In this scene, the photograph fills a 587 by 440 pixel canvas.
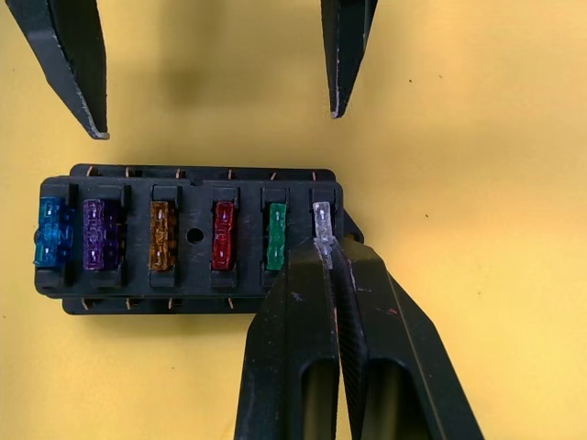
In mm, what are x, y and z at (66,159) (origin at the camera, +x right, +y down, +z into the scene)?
(-87, -23, 135)

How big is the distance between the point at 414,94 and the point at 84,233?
12.5 cm

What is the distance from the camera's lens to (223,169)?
0.13 metres

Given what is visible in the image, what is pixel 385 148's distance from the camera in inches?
5.33

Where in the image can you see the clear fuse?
[321, 224]

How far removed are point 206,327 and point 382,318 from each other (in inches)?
3.16

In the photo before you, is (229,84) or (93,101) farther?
(229,84)

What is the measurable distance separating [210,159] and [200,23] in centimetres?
5.8

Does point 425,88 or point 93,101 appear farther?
point 425,88

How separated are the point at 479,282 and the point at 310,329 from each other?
94mm

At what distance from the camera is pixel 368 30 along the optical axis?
9.9 centimetres

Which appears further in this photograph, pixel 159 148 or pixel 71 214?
pixel 159 148

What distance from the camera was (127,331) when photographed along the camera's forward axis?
126 mm

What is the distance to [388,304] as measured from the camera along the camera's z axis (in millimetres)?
68

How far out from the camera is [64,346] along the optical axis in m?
0.12

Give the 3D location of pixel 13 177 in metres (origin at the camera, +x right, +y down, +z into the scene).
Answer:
(-0.107, -0.016, 0.133)

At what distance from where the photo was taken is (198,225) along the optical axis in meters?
0.11

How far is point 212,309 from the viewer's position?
120mm
